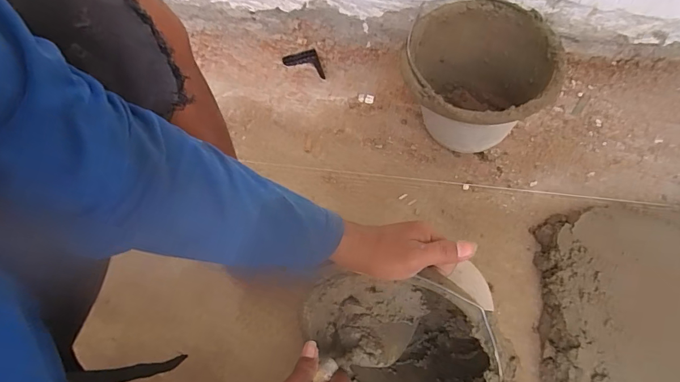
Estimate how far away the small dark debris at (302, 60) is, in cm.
88.5
